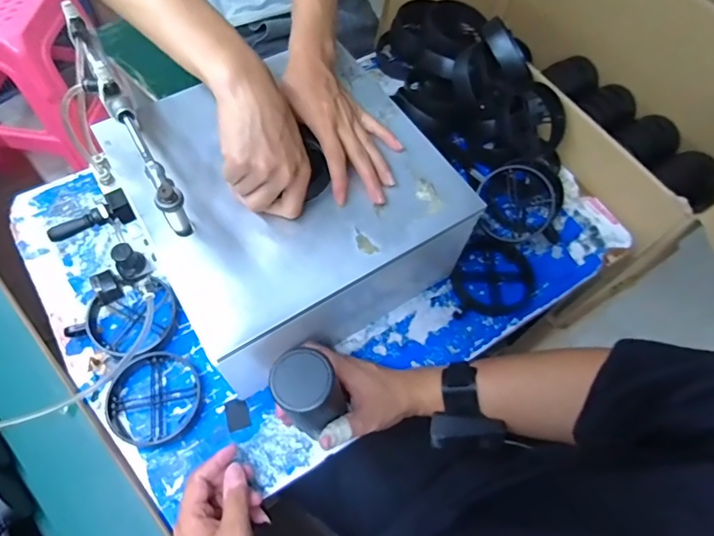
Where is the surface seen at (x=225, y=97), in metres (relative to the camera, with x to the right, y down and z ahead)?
(-0.108, -0.140, 0.394)

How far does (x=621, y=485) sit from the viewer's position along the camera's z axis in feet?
1.01

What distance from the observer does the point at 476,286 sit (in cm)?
62.1

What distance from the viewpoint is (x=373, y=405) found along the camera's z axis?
476 millimetres

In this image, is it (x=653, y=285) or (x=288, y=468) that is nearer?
(x=288, y=468)

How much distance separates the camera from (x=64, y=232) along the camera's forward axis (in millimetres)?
514

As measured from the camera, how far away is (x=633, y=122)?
0.97 m

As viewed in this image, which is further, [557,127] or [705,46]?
[705,46]

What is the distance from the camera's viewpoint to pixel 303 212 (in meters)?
0.46

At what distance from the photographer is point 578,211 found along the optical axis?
68.5 cm

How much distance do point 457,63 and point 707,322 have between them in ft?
3.84

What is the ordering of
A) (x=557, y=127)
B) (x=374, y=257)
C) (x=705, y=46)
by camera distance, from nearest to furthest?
(x=374, y=257) < (x=557, y=127) < (x=705, y=46)

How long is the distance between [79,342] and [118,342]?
44 millimetres

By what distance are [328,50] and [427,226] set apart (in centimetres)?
21.4

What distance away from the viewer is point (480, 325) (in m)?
0.60

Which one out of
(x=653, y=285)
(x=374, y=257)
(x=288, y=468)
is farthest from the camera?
(x=653, y=285)

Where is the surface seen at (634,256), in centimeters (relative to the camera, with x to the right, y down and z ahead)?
(40.2, -1.6, 69.5)

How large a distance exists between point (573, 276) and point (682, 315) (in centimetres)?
98.1

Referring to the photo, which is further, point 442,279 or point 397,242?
point 442,279

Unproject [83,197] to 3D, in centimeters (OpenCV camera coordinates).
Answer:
(-37.2, -9.6, 65.3)

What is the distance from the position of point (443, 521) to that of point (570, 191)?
0.49 m

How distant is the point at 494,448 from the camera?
1.510ft

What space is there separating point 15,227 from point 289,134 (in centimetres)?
44.7
